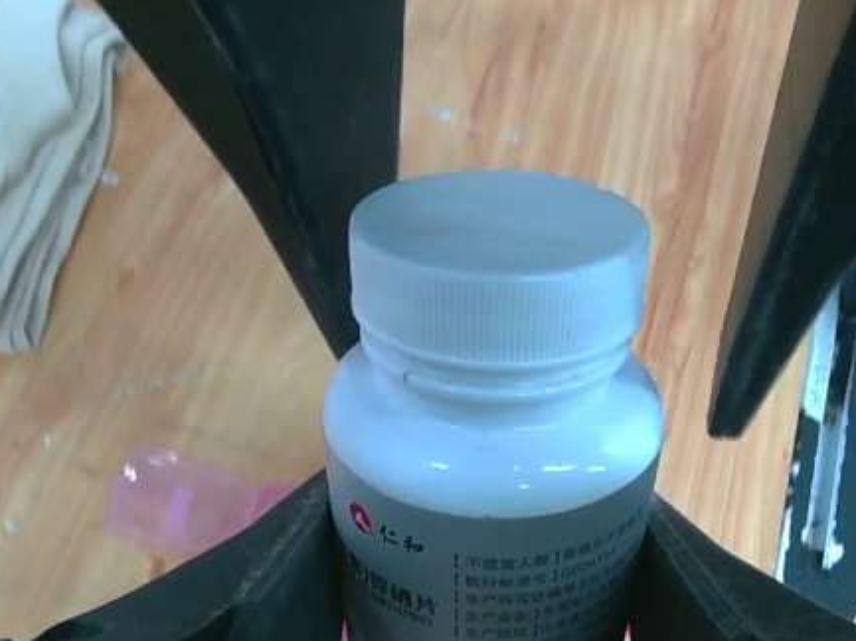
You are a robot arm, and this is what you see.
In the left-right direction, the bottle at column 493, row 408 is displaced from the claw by 1 millimeter to the right.
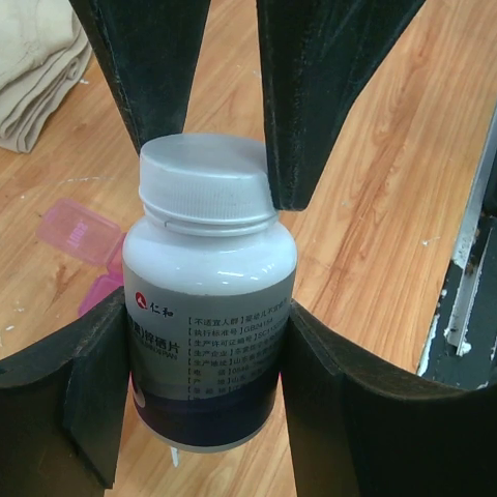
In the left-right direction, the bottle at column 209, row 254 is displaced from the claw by 1 millimeter to the right.
